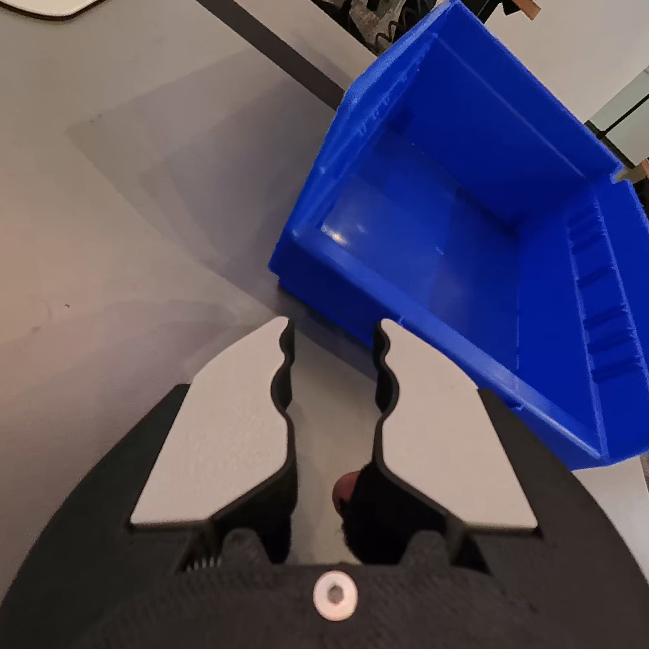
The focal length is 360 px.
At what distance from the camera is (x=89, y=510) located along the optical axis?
0.207ft

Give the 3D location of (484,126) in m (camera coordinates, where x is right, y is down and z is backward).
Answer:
(0.153, -0.186, -0.348)

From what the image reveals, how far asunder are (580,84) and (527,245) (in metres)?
4.504

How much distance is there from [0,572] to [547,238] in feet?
1.371

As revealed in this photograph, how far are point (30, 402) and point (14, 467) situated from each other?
2.1 cm

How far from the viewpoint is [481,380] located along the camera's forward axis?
0.167 metres

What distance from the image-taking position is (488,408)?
86 millimetres

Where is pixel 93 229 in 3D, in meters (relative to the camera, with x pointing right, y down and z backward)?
(-0.102, -0.042, -0.168)

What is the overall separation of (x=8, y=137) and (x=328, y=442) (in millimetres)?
199

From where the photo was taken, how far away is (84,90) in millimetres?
207

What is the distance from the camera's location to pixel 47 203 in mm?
164

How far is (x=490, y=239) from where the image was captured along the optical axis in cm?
35.7

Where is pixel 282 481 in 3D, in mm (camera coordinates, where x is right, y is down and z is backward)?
(-8, 31, -69)

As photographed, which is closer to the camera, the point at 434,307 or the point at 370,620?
the point at 370,620

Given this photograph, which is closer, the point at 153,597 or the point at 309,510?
the point at 153,597

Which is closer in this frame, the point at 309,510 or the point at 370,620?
the point at 370,620

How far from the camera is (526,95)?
32.3 cm

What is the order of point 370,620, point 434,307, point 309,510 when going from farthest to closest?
point 434,307
point 309,510
point 370,620

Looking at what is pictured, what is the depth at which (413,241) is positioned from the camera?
0.944ft

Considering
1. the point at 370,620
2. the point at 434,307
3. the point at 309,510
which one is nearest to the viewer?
the point at 370,620

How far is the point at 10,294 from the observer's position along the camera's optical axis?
139 mm

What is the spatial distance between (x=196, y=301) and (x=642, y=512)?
355 mm

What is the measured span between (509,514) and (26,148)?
0.754ft
